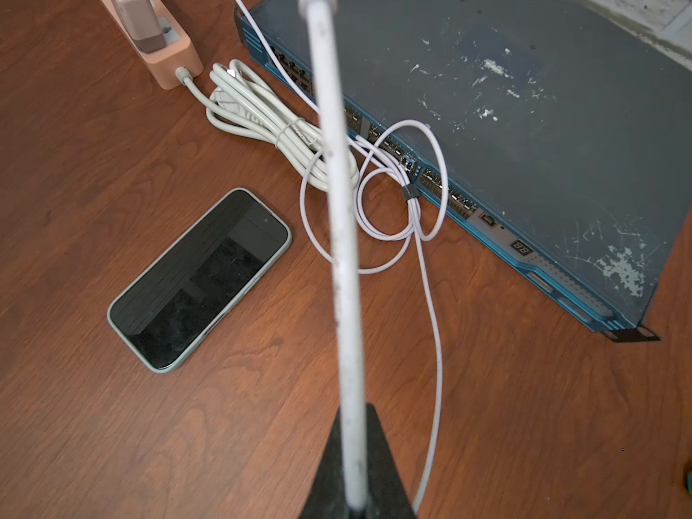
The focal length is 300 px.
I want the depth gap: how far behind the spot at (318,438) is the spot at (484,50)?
by 6.9 cm
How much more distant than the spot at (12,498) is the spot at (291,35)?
7.8 cm, approximately.
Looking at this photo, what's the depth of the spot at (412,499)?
It's 23.0 cm away.
